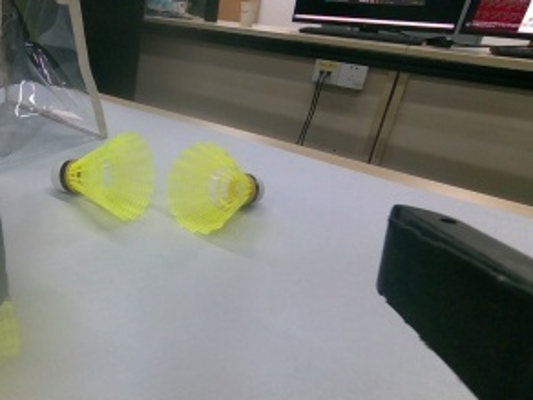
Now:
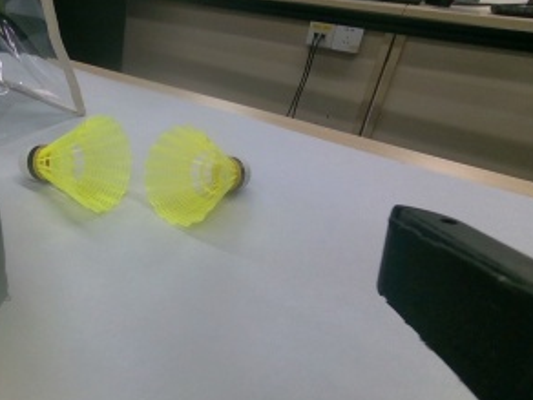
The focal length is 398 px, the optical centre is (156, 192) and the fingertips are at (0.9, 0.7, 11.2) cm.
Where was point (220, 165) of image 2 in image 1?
[236, 180]
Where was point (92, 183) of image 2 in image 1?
[118, 195]
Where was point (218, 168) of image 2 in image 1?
[234, 183]
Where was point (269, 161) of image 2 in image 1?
[281, 181]
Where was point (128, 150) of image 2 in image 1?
[152, 166]
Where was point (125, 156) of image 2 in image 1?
[148, 171]
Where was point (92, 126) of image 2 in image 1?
[120, 142]
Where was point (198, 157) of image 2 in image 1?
[215, 173]
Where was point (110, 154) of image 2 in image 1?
[135, 169]
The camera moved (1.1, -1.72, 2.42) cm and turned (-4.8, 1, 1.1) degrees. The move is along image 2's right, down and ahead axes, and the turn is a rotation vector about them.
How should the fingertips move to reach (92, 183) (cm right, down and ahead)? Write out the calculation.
Same point in image 1: (118, 195)
Lens distortion: small
Corrected for the turn = (118, 195) rotated by (4.8, -1, -1.1) degrees = (111, 162)
Parallax in y = 162 - 183 = -21 px
Pixels from centre = 162 - 192 = -30 px
Depth = (focal length * move down - pixels from centre * move ahead) / parallax = (398 * (-1.72) - (-30) * 2.42) / (-21) = (-684.56 - (-72.6)) / (-21) = -611.96 / (-21) = 29.1 cm
Right of the camera = (x - centre x) * depth / focal length = (92 - 156) * 29.1 / 398 = -4.7 cm
Down from the camera = (y - centre y) * depth / focal length = (183 - 192) * 29.1 / 398 = -0.7 cm
From the fingertips = (right, down, depth) - fingertips = (-4.7, -0.7, 29.1) - (0.9, 0.7, 11.2) = (-5.6, -1.4, 17.9) cm
If I closed now, would that point be between the fingertips? no
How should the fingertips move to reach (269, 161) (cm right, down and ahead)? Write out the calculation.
Same point in image 1: (281, 181)
Lens distortion: small
Corrected for the turn = (281, 181) rotated by (4.8, -1, -1.1) degrees = (274, 145)
Parallax in y = 145 - 161 = -16 px
Pixels from centre = 145 - 192 = -47 px
Depth = (focal length * move down - pixels from centre * move ahead) / parallax = (398 * (-1.72) - (-47) * 2.42) / (-16) = (-684.56 - (-113.74)) / (-16) = -570.82 / (-16) = 35.7 cm
Right of the camera = (x - centre x) * depth / focal length = (269 - 156) * 35.7 / 398 = 10.1 cm
Down from the camera = (y - centre y) * depth / focal length = (161 - 192) * 35.7 / 398 = -2.8 cm
From the fingertips = (right, down, depth) - fingertips = (10.1, -2.8, 35.7) - (0.9, 0.7, 11.2) = (9.2, -3.5, 24.5) cm
If I closed now, would that point be between the fingertips? no
